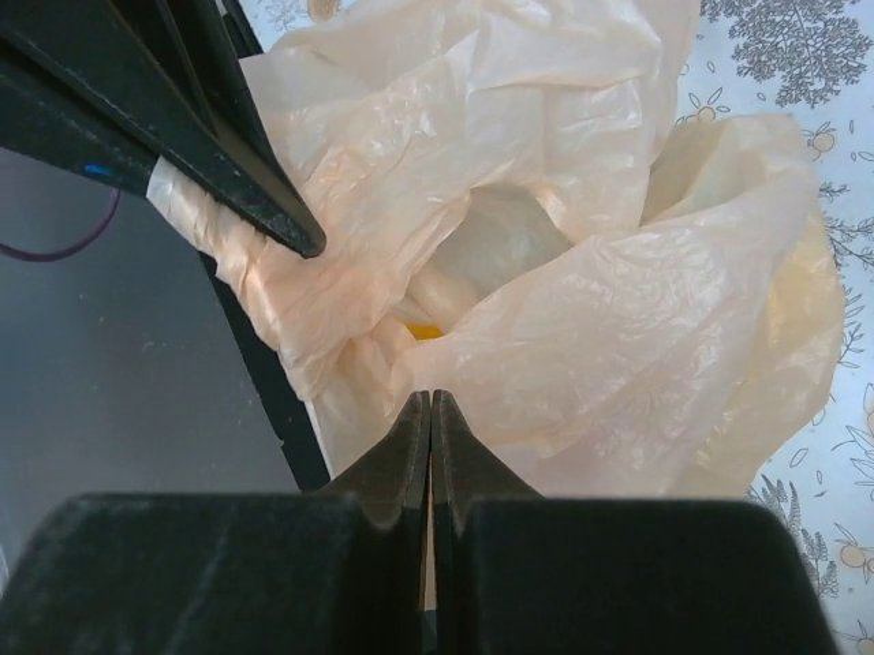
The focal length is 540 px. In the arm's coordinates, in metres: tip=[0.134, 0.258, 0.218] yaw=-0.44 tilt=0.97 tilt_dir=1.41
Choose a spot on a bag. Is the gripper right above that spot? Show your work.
Bag: pixel (617, 273)
Where the gripper would land: (557, 377)
Error right in the picture ≈ 0.048 m
Error up in the picture ≈ 0.036 m
Picture right, in the arm's axes = (cos(yaw), sin(yaw)) = (cos(-0.44), sin(-0.44)) = (0.905, -0.426)
Picture up, in the arm's axes = (-sin(yaw), cos(yaw)) = (0.426, 0.905)
Move = error right × picture right + error up × picture up = 0.048 × (0.905, -0.426) + 0.036 × (0.426, 0.905) = (0.059, 0.012) m
Goal = tip + move = (0.134, 0.258) + (0.059, 0.012) = (0.193, 0.270) m
Length of the move = √(0.059² + 0.012²) = 0.060 m
Lined up (within 0.02 m)? 0.060 ≥ 0.02, so no
